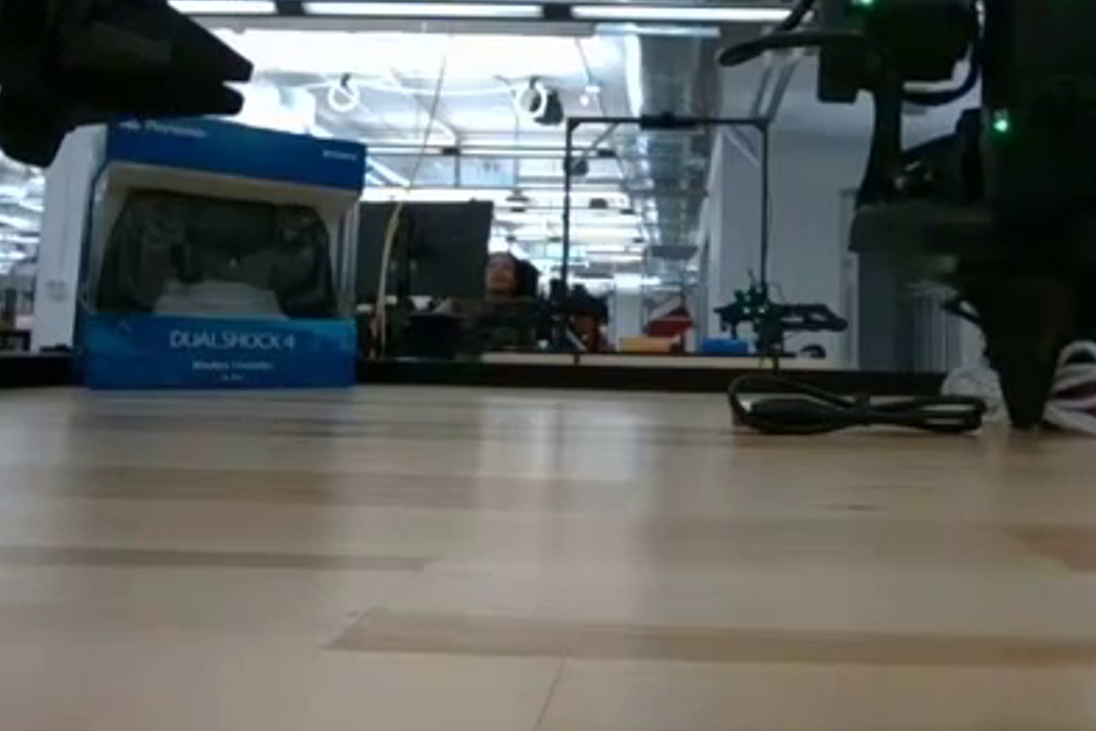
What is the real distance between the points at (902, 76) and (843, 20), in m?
0.040
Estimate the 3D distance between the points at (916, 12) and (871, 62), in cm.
2.8
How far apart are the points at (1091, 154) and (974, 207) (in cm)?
7.3
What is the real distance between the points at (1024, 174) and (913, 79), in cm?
6.6
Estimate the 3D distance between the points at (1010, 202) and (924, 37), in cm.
8.1
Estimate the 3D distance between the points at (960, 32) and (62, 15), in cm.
38.5
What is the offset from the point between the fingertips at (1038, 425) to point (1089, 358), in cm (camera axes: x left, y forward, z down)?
-1.8, -1.0, -3.2
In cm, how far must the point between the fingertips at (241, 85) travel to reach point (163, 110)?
3.8
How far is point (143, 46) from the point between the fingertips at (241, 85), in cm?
5.3
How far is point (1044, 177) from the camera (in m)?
0.387
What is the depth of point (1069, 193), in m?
0.380
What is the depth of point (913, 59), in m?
0.403
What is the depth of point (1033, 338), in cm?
39.0
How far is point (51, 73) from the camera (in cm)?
42.5
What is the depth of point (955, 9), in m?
0.392
